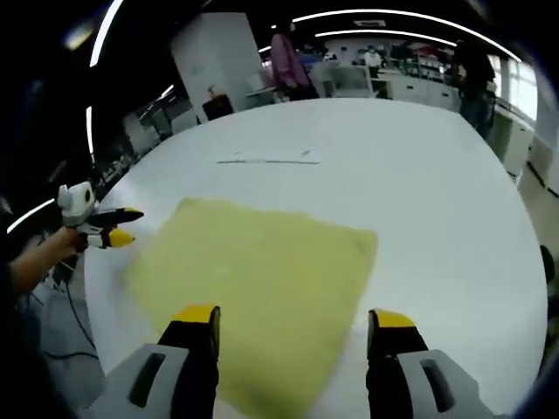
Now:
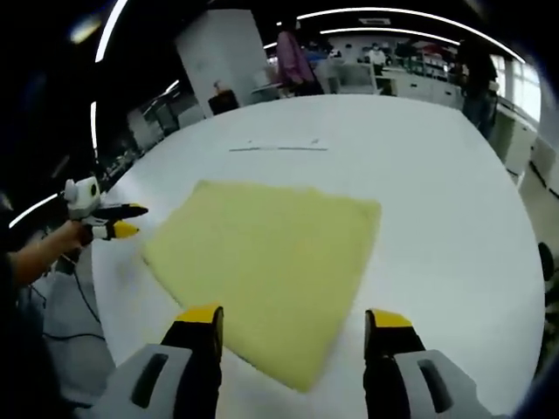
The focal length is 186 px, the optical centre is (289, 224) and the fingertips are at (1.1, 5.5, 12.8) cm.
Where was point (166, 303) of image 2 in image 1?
[157, 321]
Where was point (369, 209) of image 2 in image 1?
[363, 240]
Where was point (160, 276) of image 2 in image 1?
[151, 291]
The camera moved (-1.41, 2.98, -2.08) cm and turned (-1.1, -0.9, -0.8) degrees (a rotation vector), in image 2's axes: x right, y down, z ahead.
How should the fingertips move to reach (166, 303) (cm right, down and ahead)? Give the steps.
Match in image 1: (157, 321)
Lens distortion: too large to triangulate
Estimated depth ≈ 19.6 cm
Right of the camera ≈ -16.9 cm
Down from the camera ≈ 10.9 cm
From the fingertips = (right, down, depth) - fingertips = (-16.9, 10.9, 19.6) - (1.1, 5.5, 12.8) = (-18.0, 5.4, 6.8) cm
Is that point where the fingertips would close? no
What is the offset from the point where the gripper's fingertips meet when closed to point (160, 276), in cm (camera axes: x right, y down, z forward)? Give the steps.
Match in image 1: (151, 291)
Lens distortion: too large to triangulate
Estimated depth ≈ 23.0 cm
Right of the camera ≈ -20.3 cm
Down from the camera ≈ 8.1 cm
From the fingertips = (right, down, depth) - fingertips = (-20.3, 8.1, 23.0) - (1.1, 5.5, 12.8) = (-21.4, 2.6, 10.2) cm
Is that point where the fingertips would close? no
